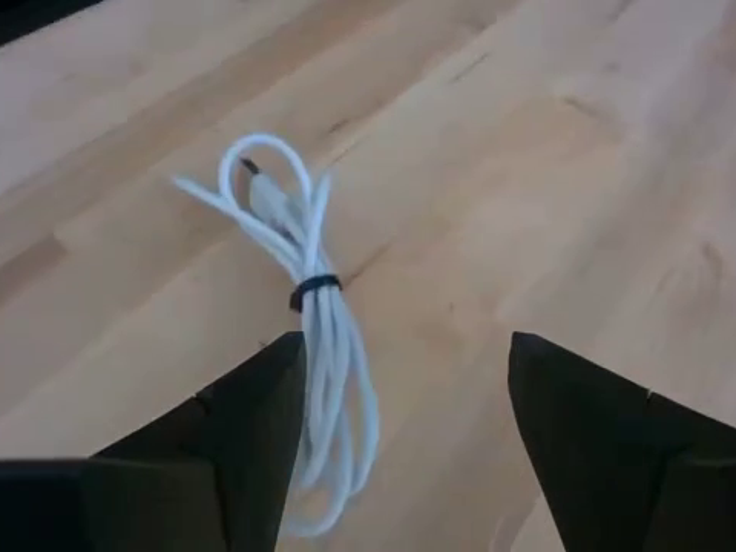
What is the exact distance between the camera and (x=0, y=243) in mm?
169

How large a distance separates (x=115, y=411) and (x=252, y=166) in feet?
0.329

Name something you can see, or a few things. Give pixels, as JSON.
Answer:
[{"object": "white cable", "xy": [312, 331]}]

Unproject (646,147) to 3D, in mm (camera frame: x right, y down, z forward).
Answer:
(128, -59, 228)

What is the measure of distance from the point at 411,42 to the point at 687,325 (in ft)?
0.586

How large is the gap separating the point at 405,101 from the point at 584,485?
18.7 centimetres

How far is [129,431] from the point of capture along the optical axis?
14.4cm

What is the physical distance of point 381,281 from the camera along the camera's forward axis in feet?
0.585

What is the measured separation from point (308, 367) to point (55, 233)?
4.05 inches

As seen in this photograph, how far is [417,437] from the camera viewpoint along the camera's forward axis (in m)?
0.152

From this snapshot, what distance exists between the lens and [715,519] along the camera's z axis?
52 mm

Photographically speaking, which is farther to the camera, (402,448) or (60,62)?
(60,62)

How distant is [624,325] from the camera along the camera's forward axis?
180mm

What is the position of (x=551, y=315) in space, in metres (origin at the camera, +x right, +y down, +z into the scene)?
(0.066, 0.014, 0.179)

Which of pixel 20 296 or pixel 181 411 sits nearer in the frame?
pixel 181 411

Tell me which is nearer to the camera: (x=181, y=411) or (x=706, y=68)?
(x=181, y=411)

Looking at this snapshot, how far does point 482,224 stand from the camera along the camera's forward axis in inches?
7.71

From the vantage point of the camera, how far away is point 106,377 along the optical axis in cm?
15.1
